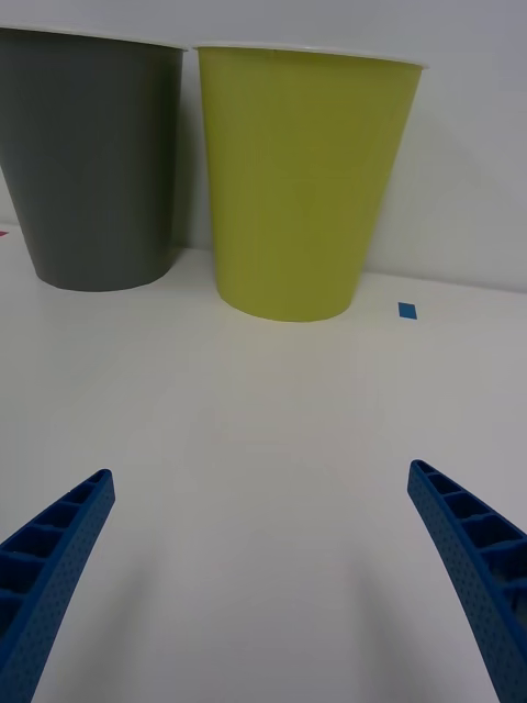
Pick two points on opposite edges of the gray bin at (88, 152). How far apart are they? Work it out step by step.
Real span ≈ 22.8 cm
Edges: (77, 289), (91, 37)
Span in pixels = √((91 - 77)² + (289 - 37)²) = 252 px
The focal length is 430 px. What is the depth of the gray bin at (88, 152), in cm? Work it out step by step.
Distance = focal length × real span / span in pixels = 430 × 22.8 / 252 = 38.9 cm
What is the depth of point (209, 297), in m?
0.474
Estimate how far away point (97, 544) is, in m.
0.222
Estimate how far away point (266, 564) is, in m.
0.220
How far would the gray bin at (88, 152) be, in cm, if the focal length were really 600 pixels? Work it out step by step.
Distance = focal length × real span / span in pixels = 600 × 22.8 / 252 = 54.3 cm
